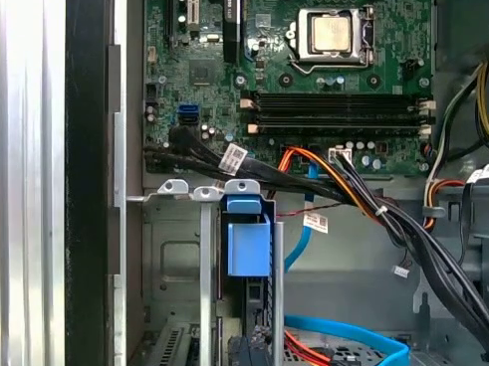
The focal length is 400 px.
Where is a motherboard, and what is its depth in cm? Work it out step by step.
Location: (278, 52)
Edge pixels: (145, 65), (431, 65)
Size in the image = 431 − 145 = 286 px
Physical size ≈ 24.4 cm
Distance = focal length × physical size / size in the image = 400 × 24.4 / 286 = 34.1 cm
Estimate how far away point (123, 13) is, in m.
0.185
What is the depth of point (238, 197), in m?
0.194
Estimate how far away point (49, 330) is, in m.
0.355
